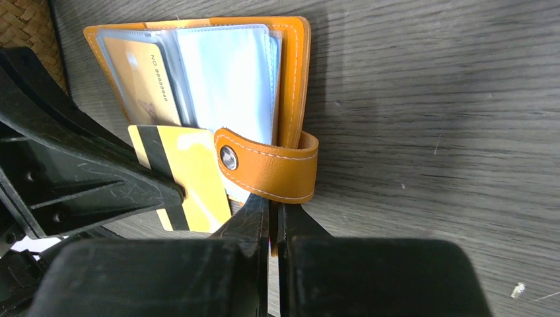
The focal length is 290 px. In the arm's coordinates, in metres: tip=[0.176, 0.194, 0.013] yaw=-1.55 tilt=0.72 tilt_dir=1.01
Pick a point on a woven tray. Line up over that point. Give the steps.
Woven tray: at (26, 22)
Where the gripper would land: (280, 187)
Error right in the image ≈ -0.203 m
Error up in the image ≈ 0.073 m
Image right, in the arm's axes = (cos(yaw), sin(yaw)) = (cos(-1.55), sin(-1.55)) = (0.021, -1.000)
Image up, in the arm's axes = (-sin(yaw), cos(yaw)) = (1.000, 0.021)
Move = error right × image right + error up × image up = -0.203 × (0.021, -1.000) + 0.073 × (1.000, 0.021) = (0.069, 0.205) m
Goal = tip + move = (0.176, 0.194) + (0.069, 0.205) = (0.245, 0.399) m
Distance to move = √(0.069² + 0.205²) = 0.216 m
Already lined up (within 0.02 m)? 0.216 ≥ 0.02, so no
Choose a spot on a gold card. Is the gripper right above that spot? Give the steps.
Gold card: at (137, 61)
Where the gripper would land: (280, 187)
Error right in the image ≈ -0.081 m
Error up in the image ≈ 0.060 m
Image right, in the arm's axes = (cos(yaw), sin(yaw)) = (cos(-1.55), sin(-1.55)) = (0.021, -1.000)
Image up, in the arm's axes = (-sin(yaw), cos(yaw)) = (1.000, 0.021)
Move = error right × image right + error up × image up = -0.081 × (0.021, -1.000) + 0.060 × (1.000, 0.021) = (0.058, 0.082) m
Goal = tip + move = (0.176, 0.194) + (0.058, 0.082) = (0.234, 0.276) m
Distance to move = √(0.058² + 0.082²) = 0.100 m
Lined up (within 0.02 m)? 0.100 ≥ 0.02, so no
